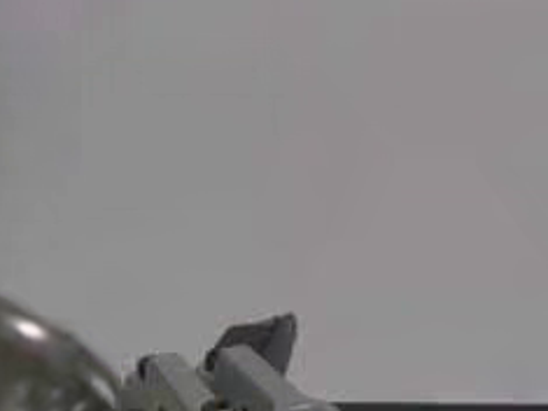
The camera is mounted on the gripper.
Question: What's the distance to point (476, 75) from the camera position? A rough figure will do.
Answer: Approximately 474 mm.

Question: Say how far point (283, 68) is from point (360, 216). A rough figure will do.
Answer: My estimate is 142 mm.

Question: whether point (131, 199) is farther from the viewer than point (283, 68)
(Y/N)
Answer: Y

Question: What's the distance from my viewpoint to point (304, 115)? A rough figure will do.
Answer: Point (304, 115) sits about 585 mm away.

Question: I'm wondering how far point (131, 199) is from point (476, 75). A rough figure will do.
Answer: roughly 376 mm

Question: depth of point (115, 152)
A rough figure will do.
Answer: It's roughly 765 mm from the lens.

Question: Estimate depth: point (334, 279). A rough figure will do.
Answer: That's 552 mm.

